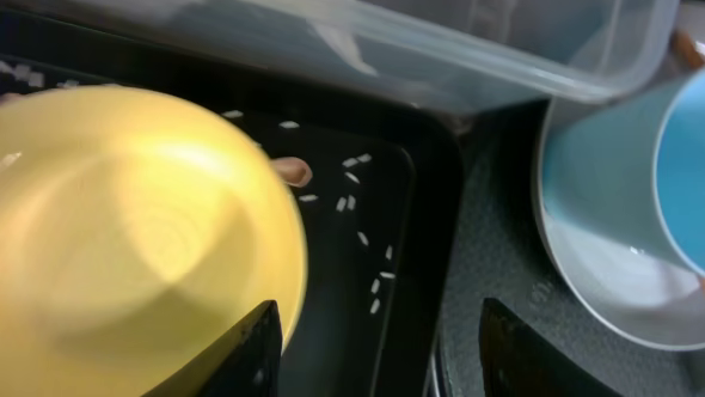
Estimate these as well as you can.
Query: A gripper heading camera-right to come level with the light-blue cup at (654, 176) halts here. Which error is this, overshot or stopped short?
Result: stopped short
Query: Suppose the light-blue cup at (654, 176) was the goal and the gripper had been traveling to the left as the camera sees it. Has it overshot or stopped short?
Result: overshot
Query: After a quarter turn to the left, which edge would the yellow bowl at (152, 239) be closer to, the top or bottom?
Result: bottom
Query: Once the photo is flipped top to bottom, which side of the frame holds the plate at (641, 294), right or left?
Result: right
